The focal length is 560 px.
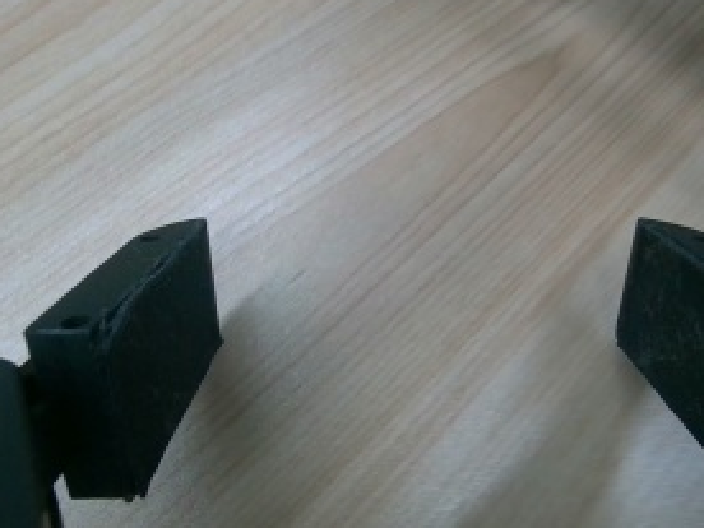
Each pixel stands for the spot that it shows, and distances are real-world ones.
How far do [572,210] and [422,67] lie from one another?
49 mm

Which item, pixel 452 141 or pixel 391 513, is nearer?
pixel 391 513

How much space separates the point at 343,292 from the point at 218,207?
3.2 centimetres

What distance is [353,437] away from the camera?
97 mm

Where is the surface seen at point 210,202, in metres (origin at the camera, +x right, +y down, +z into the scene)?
(-0.029, -0.013, 0.116)

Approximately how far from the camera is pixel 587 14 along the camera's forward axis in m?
0.141

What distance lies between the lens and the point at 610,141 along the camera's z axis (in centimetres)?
12.5

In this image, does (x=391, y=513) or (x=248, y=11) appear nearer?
(x=391, y=513)

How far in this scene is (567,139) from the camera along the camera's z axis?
124mm

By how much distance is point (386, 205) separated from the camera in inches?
4.59

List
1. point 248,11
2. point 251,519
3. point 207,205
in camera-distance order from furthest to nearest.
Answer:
point 248,11 > point 207,205 > point 251,519

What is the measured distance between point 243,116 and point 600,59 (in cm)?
8.8

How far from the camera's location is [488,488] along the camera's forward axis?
0.307 feet

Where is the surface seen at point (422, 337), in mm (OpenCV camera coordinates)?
(13, 14, 105)

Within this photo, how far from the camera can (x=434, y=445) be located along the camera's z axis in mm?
97

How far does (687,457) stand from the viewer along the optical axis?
9.6 centimetres

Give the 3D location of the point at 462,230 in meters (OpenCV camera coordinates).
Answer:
(0.023, -0.007, 0.114)

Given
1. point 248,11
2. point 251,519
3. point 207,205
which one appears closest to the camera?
point 251,519

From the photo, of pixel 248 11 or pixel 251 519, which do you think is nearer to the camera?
pixel 251 519

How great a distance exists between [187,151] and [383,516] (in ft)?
0.272

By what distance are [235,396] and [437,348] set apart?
0.124 feet

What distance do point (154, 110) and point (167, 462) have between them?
0.075 metres

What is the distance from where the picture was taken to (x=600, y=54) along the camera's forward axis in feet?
0.443
